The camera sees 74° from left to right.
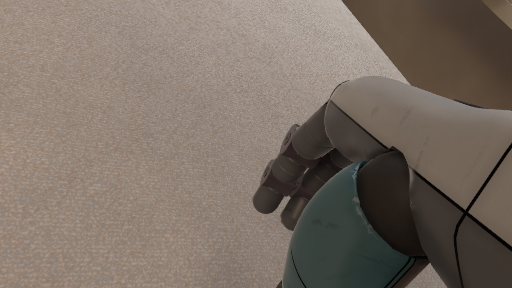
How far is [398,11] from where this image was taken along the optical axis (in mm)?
2168

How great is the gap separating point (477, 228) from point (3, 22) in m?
0.469

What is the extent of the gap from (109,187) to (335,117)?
255mm

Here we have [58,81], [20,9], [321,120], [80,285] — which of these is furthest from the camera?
[20,9]

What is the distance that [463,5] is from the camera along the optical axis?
6.171 ft

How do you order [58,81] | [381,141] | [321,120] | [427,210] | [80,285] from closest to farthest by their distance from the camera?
[427,210] < [381,141] < [321,120] < [80,285] < [58,81]

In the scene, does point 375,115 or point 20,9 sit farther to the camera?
point 20,9

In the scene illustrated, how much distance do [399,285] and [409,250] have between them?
0.043 ft

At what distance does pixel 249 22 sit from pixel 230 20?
0.043 m

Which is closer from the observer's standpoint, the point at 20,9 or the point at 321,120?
the point at 321,120

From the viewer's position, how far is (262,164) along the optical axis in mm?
430

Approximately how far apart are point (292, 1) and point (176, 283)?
0.668m

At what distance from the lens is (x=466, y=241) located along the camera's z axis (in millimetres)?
68

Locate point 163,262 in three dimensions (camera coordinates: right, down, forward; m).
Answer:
(-0.083, 0.106, 0.303)

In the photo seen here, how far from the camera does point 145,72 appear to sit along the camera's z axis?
42.8cm

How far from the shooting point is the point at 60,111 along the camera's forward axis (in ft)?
1.122

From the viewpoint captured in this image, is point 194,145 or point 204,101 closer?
point 194,145

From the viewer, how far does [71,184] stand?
1.002 ft

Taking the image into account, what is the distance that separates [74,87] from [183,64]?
0.492 feet

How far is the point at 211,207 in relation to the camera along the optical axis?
0.359m

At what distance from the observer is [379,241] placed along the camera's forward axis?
0.090 meters

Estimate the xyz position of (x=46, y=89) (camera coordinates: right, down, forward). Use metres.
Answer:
(-0.217, -0.056, 0.349)

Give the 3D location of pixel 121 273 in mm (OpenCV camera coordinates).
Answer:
(-112, 108, 282)
